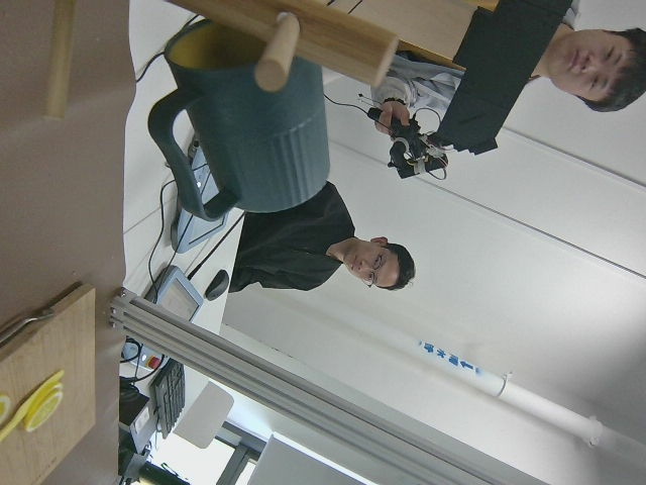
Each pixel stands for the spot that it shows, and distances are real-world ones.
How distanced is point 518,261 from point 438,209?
524 mm

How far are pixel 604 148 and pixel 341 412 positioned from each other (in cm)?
209.1

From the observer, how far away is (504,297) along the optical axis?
2.75 meters

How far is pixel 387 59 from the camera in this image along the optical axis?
8.13 inches

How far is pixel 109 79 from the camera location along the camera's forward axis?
479 millimetres

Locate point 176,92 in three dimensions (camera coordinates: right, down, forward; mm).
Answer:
(-74, -76, 235)

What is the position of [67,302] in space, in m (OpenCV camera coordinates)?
(-0.309, 0.069, 0.566)

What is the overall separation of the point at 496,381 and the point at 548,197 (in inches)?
42.06

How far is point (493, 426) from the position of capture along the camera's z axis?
267.7 centimetres

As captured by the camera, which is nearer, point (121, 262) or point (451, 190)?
point (121, 262)

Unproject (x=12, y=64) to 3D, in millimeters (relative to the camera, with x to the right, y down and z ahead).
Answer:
(-246, -143, 369)

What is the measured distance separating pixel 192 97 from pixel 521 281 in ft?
8.89

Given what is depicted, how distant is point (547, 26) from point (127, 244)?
34.33 inches

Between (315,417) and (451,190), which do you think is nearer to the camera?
(315,417)

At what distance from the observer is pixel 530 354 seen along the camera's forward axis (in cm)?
288.1

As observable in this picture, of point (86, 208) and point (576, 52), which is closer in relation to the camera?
point (86, 208)

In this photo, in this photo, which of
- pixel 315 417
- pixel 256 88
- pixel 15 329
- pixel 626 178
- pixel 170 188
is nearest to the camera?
pixel 256 88

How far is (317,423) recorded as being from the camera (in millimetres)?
652

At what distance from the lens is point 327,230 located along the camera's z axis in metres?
1.82

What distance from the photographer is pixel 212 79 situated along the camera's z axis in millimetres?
226

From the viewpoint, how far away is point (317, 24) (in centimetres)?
20.7

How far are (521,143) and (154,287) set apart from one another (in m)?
1.94

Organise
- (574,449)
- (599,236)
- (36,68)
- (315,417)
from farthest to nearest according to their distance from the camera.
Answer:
(574,449) → (599,236) → (315,417) → (36,68)
